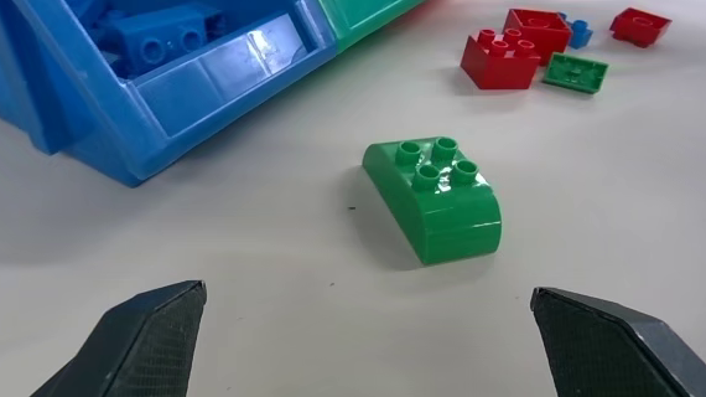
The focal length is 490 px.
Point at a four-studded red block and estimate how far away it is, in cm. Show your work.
Position in the image: (637, 26)
Opposite edges: (615, 20), (662, 35)
Size in the image = sqrt((662 - 615)^2 + (35 - 20)^2) = 49 px
Real size: about 3.1 cm
Depth = focal length * real size / size in the image = 490 * 3.1 / 49 = 31.0 cm
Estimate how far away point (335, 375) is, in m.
0.13
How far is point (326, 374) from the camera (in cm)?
13.2
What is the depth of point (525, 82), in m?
0.26
